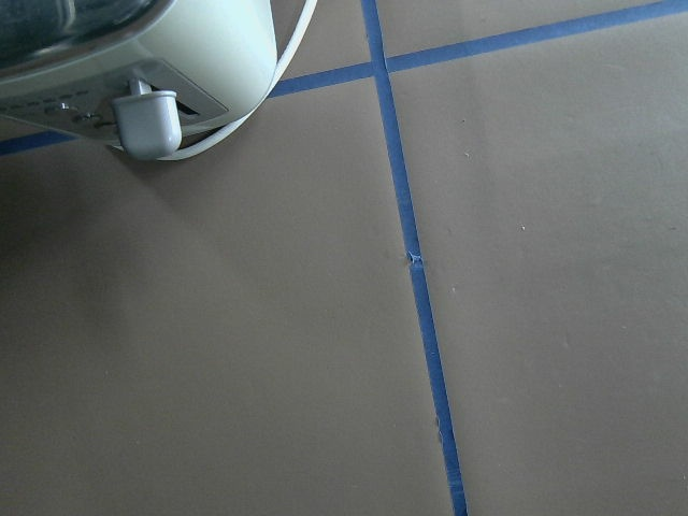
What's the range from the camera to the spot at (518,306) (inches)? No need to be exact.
About 14 inches.
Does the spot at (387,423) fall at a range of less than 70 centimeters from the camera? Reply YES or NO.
YES.
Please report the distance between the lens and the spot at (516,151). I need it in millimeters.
338 millimeters.
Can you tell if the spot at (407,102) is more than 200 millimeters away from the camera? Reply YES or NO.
YES.
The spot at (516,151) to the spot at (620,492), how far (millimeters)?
251 millimeters
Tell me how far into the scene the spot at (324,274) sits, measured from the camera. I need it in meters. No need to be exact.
Roughly 0.35 meters from the viewpoint.
